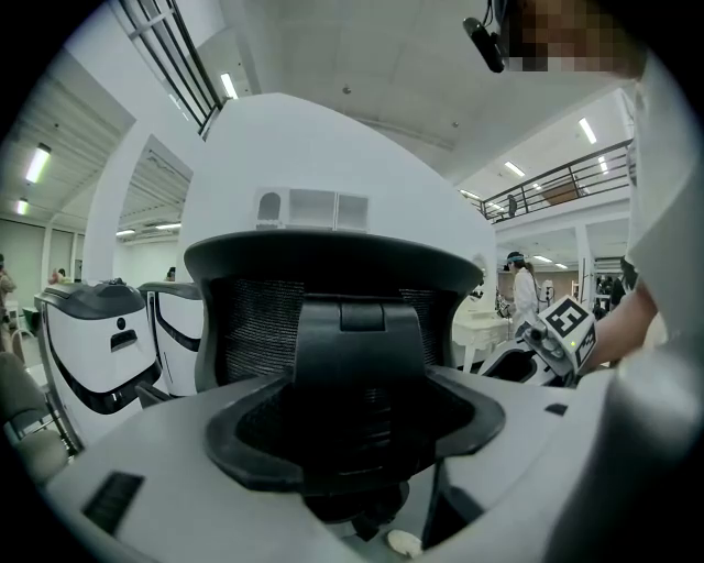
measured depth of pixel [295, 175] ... 137.9 centimeters
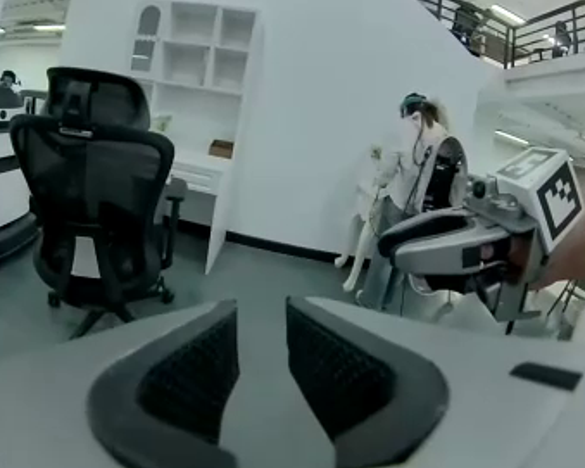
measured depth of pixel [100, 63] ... 158.6 centimeters
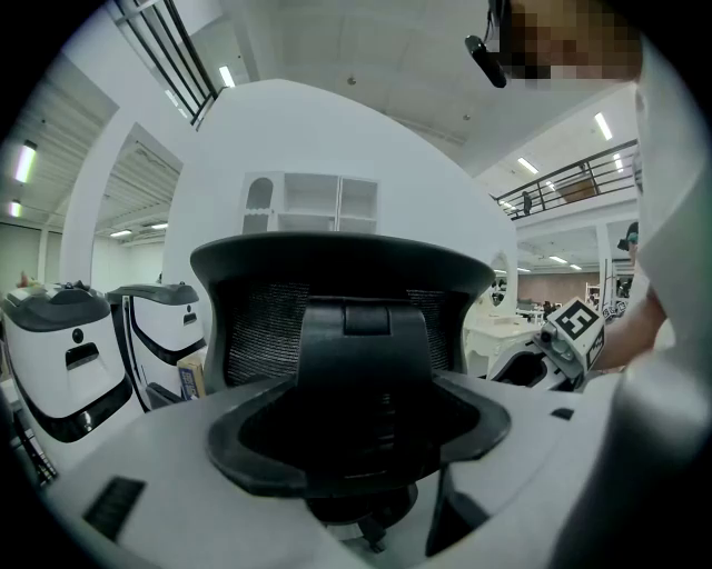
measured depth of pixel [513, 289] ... 167.0 centimeters
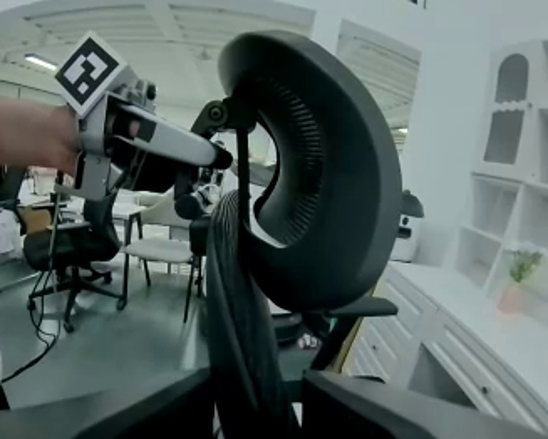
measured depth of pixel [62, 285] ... 135.2 centimeters
